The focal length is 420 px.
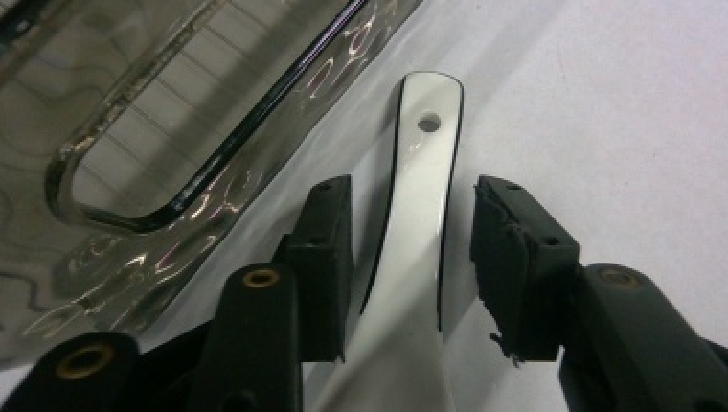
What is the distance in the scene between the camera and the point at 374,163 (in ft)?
0.374

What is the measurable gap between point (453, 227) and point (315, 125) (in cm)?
4.6

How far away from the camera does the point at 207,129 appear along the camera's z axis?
0.117 m

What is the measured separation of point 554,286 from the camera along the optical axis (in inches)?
2.71

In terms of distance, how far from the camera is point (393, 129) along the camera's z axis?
0.381ft

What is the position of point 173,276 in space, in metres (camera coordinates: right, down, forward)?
(-0.045, 0.017, 0.099)

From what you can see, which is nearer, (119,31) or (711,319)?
(119,31)

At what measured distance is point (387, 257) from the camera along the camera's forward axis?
0.316 ft

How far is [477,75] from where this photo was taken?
119 millimetres

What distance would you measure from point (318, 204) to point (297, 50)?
0.059 meters

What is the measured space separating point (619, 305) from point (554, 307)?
0.47 inches

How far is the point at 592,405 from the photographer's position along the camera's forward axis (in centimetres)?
6.0

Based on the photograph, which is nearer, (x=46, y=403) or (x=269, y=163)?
(x=46, y=403)

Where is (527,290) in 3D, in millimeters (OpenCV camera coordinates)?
(28, 14, 69)

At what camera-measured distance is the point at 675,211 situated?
4.30 inches

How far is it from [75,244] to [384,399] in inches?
2.60

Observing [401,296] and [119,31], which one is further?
[401,296]
